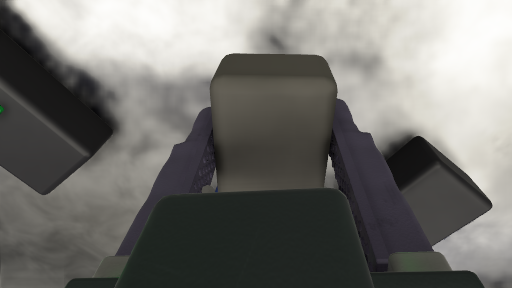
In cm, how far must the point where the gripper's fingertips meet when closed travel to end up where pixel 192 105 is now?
14.9

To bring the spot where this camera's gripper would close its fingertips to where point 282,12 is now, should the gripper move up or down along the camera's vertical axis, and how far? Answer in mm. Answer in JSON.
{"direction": "up", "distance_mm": 91}

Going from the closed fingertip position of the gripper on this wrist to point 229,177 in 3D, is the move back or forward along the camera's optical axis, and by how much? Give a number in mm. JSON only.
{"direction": "back", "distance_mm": 27}

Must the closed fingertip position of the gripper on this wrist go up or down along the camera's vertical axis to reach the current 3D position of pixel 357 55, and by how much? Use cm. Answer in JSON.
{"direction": "up", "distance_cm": 6.0}

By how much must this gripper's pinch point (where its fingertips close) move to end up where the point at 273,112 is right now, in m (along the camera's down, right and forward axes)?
(0.002, -0.002, -0.045)

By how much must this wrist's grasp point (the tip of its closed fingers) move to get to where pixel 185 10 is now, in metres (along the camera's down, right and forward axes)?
(-0.093, -0.065, 0.088)

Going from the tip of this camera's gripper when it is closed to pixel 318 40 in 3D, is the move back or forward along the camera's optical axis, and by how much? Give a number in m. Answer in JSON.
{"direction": "forward", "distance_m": 0.095}

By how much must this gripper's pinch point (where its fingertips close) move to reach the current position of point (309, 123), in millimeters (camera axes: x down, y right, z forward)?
(6, 12, -44)

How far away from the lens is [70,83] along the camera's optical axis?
0.293 metres

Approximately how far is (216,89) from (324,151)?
5.1cm

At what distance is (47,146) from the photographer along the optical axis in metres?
0.270

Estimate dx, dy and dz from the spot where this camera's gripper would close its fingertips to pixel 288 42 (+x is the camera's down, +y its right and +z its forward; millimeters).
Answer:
(-70, 19, 97)

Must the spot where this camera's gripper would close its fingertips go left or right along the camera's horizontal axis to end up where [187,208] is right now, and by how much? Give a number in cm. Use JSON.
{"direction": "left", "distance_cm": 1.9}

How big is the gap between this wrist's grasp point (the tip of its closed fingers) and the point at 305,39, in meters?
0.124

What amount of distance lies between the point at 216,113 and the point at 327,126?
4.4 cm

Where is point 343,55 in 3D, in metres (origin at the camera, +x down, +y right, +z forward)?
(-0.075, 0.074, 0.268)

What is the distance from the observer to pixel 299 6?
0.250 meters

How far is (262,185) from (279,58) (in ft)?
0.185

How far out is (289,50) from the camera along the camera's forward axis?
26.8cm

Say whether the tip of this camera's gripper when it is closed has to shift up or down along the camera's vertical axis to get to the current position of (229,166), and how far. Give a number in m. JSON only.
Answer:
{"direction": "down", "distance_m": 0.024}
